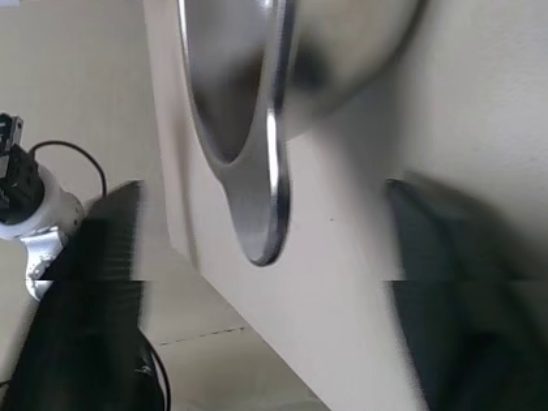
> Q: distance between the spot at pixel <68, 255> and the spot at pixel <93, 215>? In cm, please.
1.1 cm
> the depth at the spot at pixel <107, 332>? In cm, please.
8.1 cm
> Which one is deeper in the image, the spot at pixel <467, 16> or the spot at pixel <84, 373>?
The spot at pixel <467, 16>
